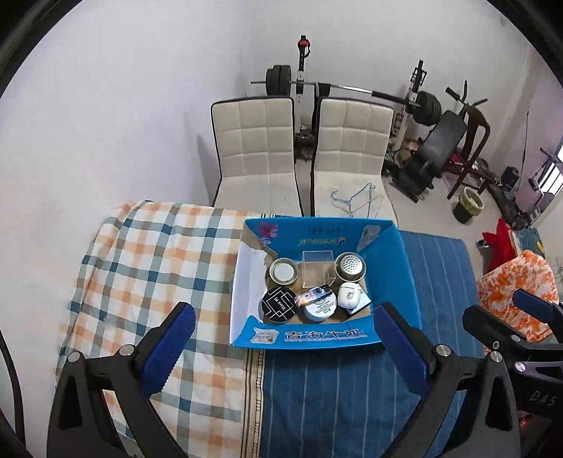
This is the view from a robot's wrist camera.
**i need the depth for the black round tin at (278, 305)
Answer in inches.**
16.2 inches

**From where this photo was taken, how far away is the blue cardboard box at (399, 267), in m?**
0.389 metres

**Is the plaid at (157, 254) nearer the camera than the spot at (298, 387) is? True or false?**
false

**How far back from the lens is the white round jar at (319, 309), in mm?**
399 millimetres

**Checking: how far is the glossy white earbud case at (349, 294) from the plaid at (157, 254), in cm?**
47.8 centimetres

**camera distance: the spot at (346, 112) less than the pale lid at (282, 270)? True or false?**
false

